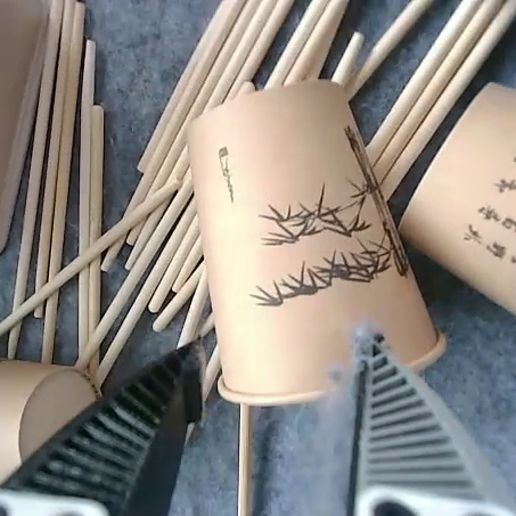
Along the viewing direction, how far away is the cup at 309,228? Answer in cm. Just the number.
14.2

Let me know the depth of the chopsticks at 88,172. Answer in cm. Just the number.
23.9

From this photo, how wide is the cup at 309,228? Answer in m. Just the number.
0.058

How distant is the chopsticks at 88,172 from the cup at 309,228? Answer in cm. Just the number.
13.3

